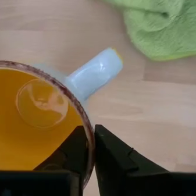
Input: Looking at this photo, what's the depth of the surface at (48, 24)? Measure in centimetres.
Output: Looks like 19.9 centimetres.
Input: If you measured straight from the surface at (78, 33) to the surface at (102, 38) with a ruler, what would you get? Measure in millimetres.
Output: approx 26 millimetres
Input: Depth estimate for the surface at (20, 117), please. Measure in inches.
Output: It's about 5.3 inches away.
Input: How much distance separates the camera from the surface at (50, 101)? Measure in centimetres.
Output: Close to 13.5 centimetres.
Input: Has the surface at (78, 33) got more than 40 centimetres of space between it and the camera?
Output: no
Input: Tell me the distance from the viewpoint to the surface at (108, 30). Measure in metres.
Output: That's 0.196 metres.
